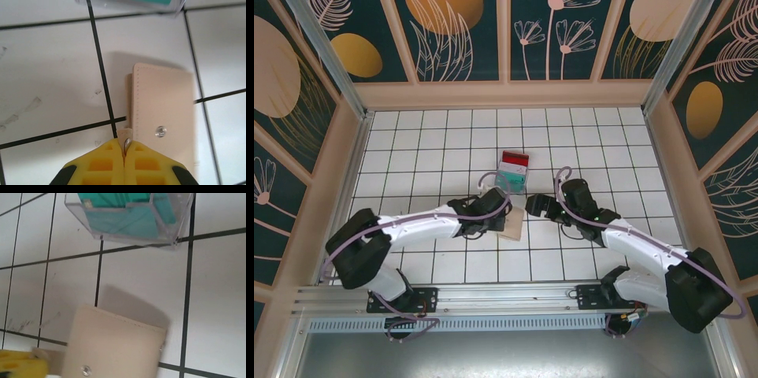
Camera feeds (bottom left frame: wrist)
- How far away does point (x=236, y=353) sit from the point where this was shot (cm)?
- It's about 15.2 centimetres away.
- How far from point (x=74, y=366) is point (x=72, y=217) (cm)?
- That's roughly 17.7 centimetres.
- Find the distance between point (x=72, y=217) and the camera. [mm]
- Maybe 295 millimetres.
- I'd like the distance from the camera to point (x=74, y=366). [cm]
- 20.5 centimetres from the camera.
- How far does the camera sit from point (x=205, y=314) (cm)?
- It's 16.9 centimetres away.
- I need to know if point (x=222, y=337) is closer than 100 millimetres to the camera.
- no
